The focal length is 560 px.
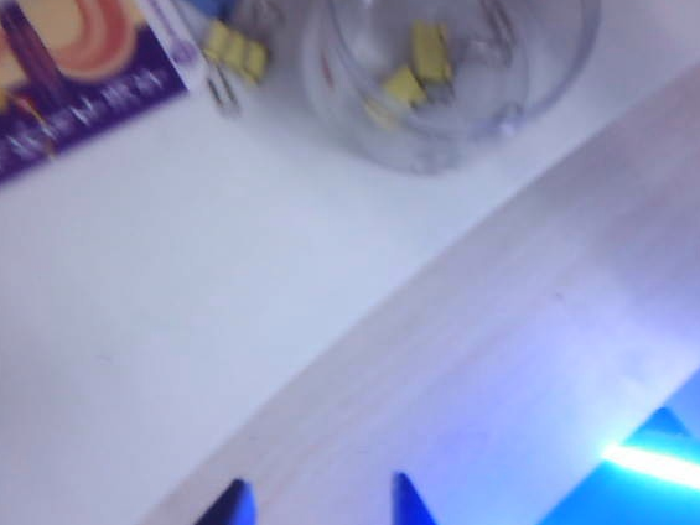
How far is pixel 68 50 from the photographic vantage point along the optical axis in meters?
0.243

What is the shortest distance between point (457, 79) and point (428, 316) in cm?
12.6

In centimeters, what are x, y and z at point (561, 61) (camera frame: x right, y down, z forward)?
(10.1, -9.6, 26.5)

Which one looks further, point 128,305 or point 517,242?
point 517,242

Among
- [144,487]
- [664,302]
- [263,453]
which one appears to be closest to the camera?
[144,487]

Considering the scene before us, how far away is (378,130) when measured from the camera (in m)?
0.256

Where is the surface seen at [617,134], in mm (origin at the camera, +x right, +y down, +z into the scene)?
(159, -76, 328)

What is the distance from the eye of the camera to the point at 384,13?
25.9 cm

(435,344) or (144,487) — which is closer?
(144,487)

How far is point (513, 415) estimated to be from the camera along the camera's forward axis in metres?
0.310

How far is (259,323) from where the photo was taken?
0.246 metres

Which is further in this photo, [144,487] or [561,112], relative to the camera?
[561,112]

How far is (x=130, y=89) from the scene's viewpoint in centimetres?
24.5

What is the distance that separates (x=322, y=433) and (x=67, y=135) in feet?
0.614

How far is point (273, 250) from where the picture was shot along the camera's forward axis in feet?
0.817

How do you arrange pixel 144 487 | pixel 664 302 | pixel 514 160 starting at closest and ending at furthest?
pixel 144 487, pixel 514 160, pixel 664 302

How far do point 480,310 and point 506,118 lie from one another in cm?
10.8

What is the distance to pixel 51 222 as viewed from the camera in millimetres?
243

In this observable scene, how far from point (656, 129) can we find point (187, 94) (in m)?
0.266

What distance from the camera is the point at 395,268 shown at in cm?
25.2

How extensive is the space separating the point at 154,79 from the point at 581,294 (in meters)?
0.248

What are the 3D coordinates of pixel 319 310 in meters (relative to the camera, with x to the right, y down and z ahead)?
(-0.014, 0.021, 0.248)

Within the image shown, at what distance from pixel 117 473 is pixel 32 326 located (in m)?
0.070
